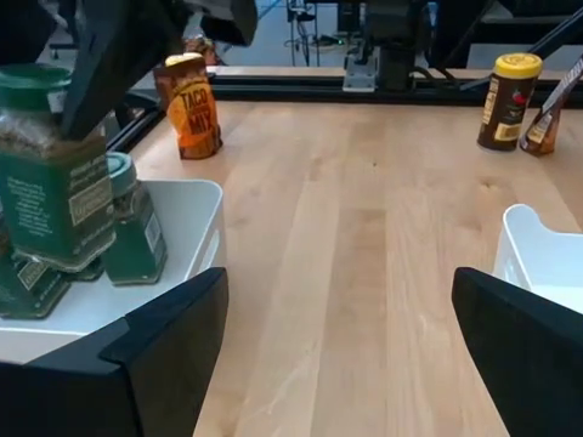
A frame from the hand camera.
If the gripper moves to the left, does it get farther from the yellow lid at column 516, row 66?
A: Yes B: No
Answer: A
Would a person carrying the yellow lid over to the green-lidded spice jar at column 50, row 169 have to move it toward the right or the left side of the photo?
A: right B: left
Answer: B
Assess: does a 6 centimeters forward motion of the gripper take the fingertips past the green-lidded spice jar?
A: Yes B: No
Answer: B
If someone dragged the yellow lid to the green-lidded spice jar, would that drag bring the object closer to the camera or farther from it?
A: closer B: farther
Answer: A
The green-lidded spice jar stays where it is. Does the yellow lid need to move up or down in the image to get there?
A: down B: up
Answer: A
